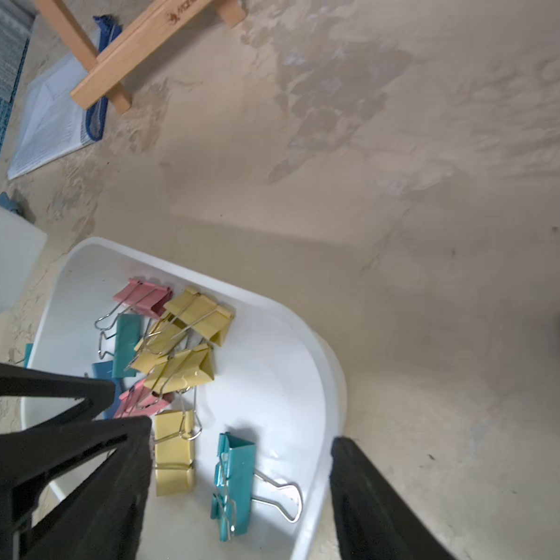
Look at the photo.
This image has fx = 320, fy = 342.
Compared with the teal binder clip at <233, 473>, the pink clip at <146, 295> sits to the left in the photo.
Toward the pink clip at <146, 295>, the teal binder clip at <233, 473> must move in the image in this vertical direction: up.
